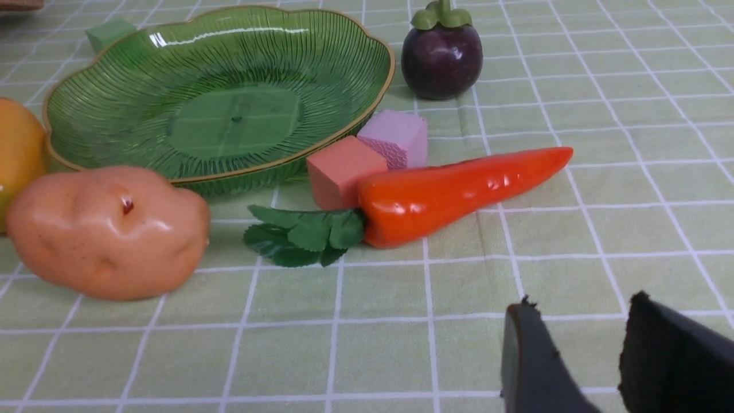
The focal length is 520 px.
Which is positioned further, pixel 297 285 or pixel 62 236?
pixel 297 285

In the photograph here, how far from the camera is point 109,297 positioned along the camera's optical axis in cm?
26.7

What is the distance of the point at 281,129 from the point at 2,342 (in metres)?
0.22

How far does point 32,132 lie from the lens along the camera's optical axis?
1.091 feet

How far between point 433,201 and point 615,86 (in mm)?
219

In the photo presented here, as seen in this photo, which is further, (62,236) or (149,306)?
(149,306)

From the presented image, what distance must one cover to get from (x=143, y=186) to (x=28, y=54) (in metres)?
0.39

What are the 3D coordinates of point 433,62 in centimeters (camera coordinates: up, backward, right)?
(11.3, -38.4, 4.1)

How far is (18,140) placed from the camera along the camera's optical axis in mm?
319

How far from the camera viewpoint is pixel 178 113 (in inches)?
16.60

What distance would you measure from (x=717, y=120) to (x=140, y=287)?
38.6 cm

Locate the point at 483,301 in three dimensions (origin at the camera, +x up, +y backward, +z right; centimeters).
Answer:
(-4.4, -26.7, 5.4)

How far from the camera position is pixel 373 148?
1.064 feet

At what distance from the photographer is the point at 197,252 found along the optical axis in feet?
0.90

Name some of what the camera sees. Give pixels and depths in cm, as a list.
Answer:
- carrot [459, 186]: 29.3 cm

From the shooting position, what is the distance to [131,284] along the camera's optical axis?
0.26 metres

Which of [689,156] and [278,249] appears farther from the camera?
[689,156]

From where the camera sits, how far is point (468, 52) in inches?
15.13
